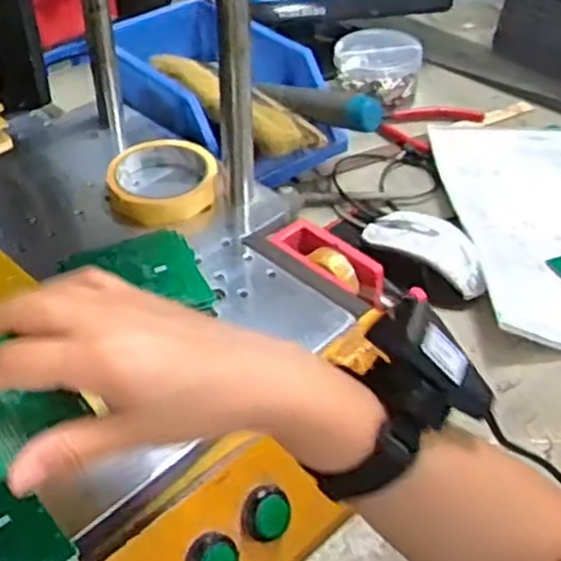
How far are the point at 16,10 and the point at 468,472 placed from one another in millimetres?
547

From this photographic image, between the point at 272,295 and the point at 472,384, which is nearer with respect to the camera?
the point at 472,384

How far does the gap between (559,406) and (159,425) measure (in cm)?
35.0

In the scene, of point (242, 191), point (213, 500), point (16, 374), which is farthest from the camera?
point (242, 191)

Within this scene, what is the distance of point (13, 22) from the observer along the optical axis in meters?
0.692

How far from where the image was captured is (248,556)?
470 mm

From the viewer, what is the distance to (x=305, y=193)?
778mm

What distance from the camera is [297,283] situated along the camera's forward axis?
575 mm

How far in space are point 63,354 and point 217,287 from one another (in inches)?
9.45

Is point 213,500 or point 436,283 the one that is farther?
point 436,283

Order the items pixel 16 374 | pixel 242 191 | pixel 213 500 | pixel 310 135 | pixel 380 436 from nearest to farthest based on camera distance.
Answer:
pixel 16 374 < pixel 380 436 < pixel 213 500 < pixel 242 191 < pixel 310 135

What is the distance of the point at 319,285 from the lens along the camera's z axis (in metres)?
0.578

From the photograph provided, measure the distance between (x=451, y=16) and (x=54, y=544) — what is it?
0.922m

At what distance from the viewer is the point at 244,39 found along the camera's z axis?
0.548 metres

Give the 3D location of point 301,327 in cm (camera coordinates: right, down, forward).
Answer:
(1.4, 3.2, 54.4)

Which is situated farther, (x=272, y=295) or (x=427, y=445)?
(x=272, y=295)

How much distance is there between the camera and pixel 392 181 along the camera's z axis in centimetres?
79.7

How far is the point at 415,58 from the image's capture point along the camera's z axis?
89.2 cm

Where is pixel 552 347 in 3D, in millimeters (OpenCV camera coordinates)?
(206, 50, 630)

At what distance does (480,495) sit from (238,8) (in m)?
0.345

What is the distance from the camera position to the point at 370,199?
2.556 feet

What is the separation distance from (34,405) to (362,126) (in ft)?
1.497

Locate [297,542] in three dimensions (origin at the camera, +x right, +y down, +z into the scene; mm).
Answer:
(10, 156, 487)
